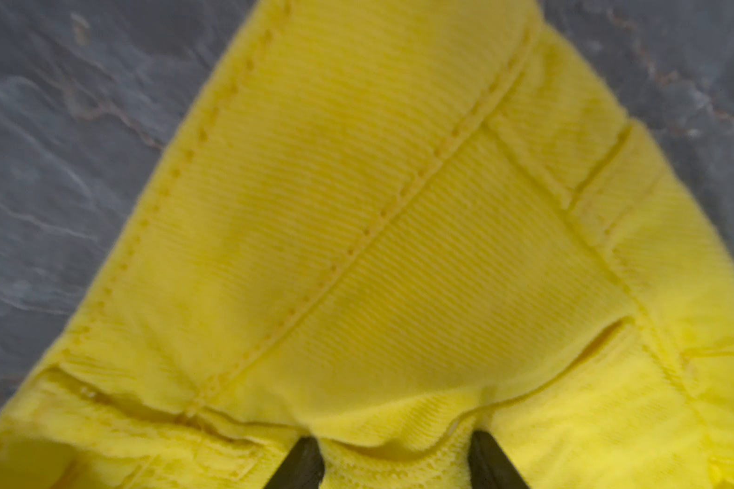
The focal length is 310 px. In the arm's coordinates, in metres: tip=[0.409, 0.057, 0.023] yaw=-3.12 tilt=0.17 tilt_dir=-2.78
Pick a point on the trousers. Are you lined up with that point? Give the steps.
Trousers: pixel (372, 242)
Spot straight below the gripper: (386, 452)
Offset right in the picture: about -0.003 m
Offset up in the picture: about 0.063 m
Picture right, in the arm's axes = (cos(yaw), sin(yaw)) = (cos(-3.12), sin(-3.12)) = (-1.000, -0.022)
Picture up, in the arm's axes = (-sin(yaw), cos(yaw)) = (0.022, -1.000)
Move = offset right * picture right + offset up * picture up = -0.003 * (-1.000, -0.022) + 0.063 * (0.022, -1.000) = (0.004, -0.063) m
Goal = tip + move = (0.409, 0.057) + (0.004, -0.063) = (0.413, -0.006) m
Length of the move = sqrt(0.004^2 + (-0.063)^2) = 0.063 m
Lined up (within 0.02 m)? 0.063 >= 0.02, so no
